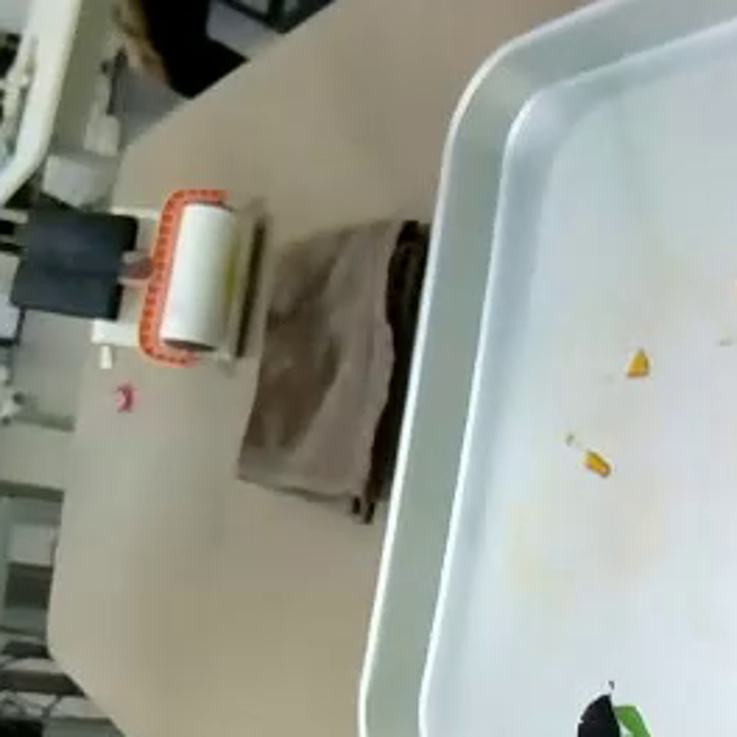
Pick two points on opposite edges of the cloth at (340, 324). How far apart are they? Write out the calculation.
Actual size ≈ 16.2 cm
Opposite edges: (309, 496), (358, 227)
Apparent size = √((358 − 309)² + (496 − 227)²) = 273 px
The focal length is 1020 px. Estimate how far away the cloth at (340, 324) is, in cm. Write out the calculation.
Distance from the camera = focal length × actual size / apparent size = 1020 × 16.2 / 273 = 60.5 cm
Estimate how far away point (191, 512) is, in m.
0.804
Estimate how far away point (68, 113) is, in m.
1.864
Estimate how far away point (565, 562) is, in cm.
40.7
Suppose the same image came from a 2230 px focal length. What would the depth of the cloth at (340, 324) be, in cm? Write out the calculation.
Distance from the camera = focal length × actual size / apparent size = 2230 × 16.2 / 273 = 132.3 cm
